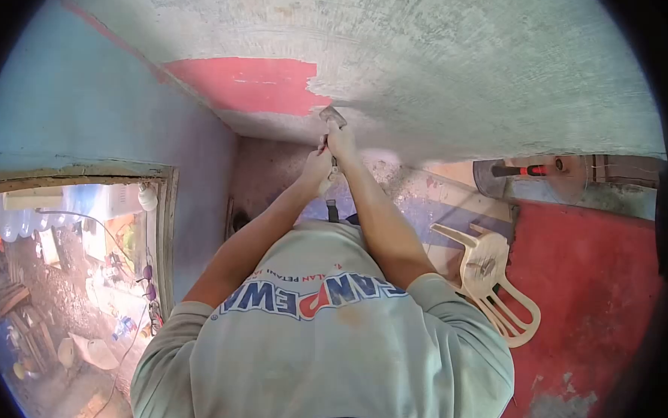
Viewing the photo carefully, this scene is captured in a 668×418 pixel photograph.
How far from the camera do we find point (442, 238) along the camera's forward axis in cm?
152.8

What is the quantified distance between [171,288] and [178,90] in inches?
27.04

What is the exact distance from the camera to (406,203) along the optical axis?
143.7 centimetres

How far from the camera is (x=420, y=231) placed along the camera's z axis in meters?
1.47

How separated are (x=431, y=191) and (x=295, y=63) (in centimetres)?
129.3

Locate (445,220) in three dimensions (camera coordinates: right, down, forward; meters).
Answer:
(0.792, 0.073, 1.506)

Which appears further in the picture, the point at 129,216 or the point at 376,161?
the point at 376,161

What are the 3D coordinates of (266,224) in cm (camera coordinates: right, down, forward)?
(-12.3, 2.7, 40.7)

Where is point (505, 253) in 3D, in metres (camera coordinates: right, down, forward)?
(1.077, 0.253, 1.126)

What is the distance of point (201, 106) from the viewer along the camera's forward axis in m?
0.66

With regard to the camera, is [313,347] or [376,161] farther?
[376,161]

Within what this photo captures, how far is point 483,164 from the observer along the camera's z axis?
4.618 feet

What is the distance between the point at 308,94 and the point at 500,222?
1885mm

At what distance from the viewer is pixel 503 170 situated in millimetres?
1319

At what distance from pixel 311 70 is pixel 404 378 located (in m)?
0.53

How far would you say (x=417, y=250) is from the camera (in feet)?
1.18

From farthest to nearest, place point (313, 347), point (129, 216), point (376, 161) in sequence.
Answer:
point (376, 161), point (129, 216), point (313, 347)

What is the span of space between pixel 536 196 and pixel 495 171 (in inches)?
16.29

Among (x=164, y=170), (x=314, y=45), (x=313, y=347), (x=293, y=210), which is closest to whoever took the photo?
(x=313, y=347)

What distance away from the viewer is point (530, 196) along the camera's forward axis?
127.9 centimetres

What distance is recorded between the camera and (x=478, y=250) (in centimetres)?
107.0

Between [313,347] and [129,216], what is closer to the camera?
[313,347]

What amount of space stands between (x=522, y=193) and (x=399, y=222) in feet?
5.26
